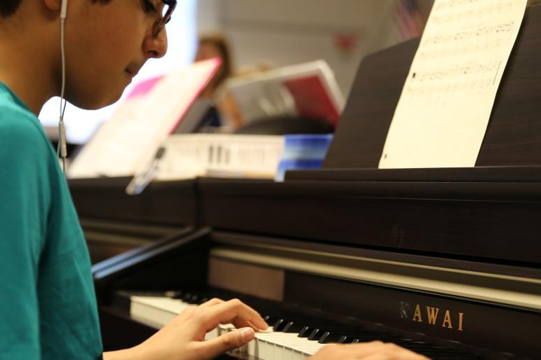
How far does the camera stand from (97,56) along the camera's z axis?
1.06 metres

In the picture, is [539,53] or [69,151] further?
[69,151]

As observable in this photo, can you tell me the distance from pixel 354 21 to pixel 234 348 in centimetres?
721

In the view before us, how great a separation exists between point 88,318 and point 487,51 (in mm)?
817

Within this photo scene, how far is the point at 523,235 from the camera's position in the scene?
1.14 metres

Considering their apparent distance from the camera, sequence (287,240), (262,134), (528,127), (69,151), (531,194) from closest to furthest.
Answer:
(531,194) → (528,127) → (287,240) → (262,134) → (69,151)

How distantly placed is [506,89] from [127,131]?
75.2 inches

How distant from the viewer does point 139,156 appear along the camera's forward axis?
2782 mm

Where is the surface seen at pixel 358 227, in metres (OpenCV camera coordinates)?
(0.15, 0.08, 1.46)

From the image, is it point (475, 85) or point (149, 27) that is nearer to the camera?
point (149, 27)

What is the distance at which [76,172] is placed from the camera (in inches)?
126

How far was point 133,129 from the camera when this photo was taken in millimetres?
3028

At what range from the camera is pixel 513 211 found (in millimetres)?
1157

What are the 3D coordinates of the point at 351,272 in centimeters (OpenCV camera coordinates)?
(14, 16, 149)

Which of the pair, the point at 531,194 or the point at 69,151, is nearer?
the point at 531,194

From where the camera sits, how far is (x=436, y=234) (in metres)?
1.29

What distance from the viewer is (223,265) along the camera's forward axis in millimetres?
1914

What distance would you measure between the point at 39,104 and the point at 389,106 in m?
0.78

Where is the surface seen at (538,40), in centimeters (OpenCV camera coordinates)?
(43, -22, 136)

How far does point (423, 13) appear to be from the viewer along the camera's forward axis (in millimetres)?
7454

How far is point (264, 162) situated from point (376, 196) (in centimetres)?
97

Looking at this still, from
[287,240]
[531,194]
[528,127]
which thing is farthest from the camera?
[287,240]

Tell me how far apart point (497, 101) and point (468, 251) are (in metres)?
0.29
